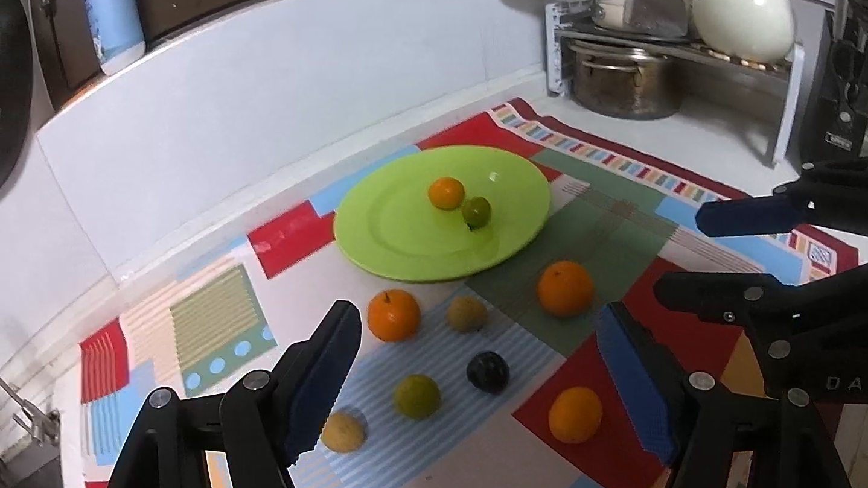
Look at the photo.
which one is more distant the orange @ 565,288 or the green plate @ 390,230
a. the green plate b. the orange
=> a
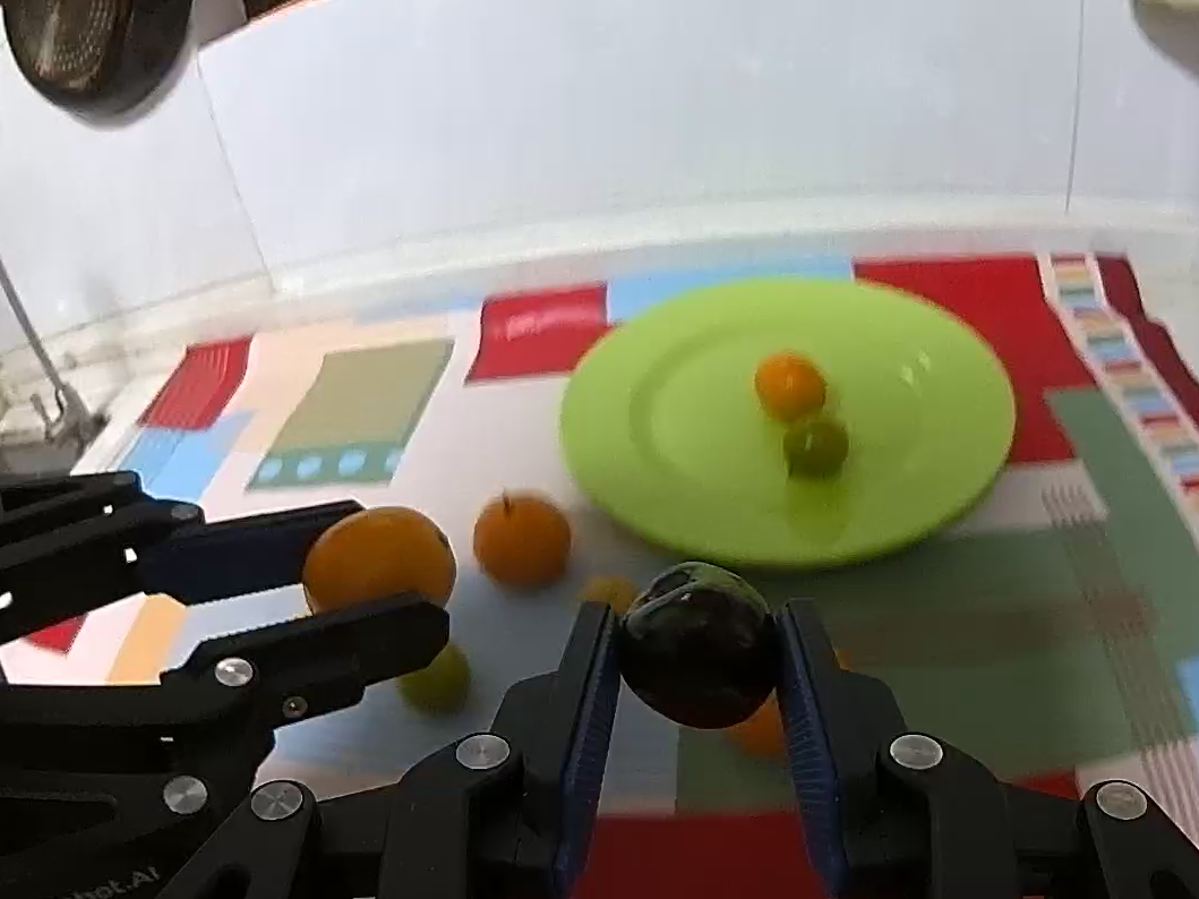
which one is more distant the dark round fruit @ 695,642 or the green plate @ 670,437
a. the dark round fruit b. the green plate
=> b
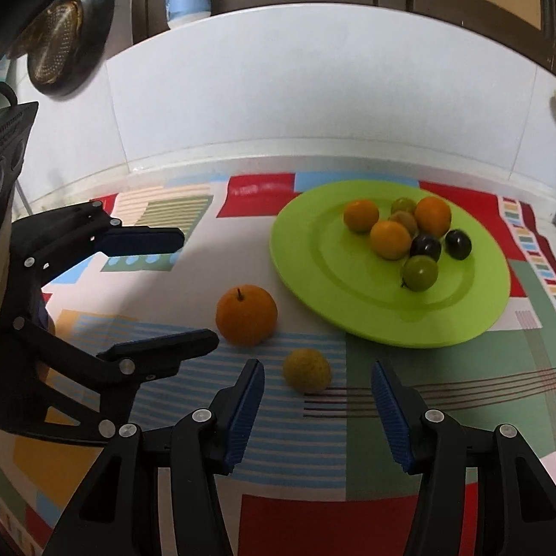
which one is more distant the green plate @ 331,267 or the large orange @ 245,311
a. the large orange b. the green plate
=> b
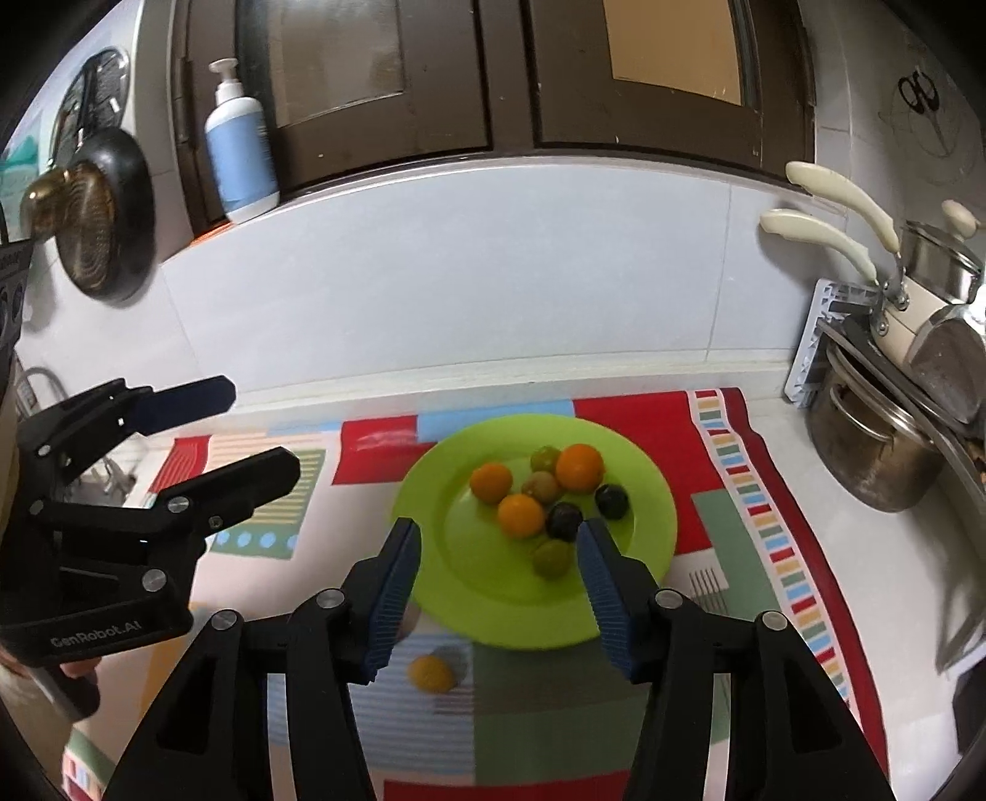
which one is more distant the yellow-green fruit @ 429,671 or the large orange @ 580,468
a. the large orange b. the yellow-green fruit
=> a
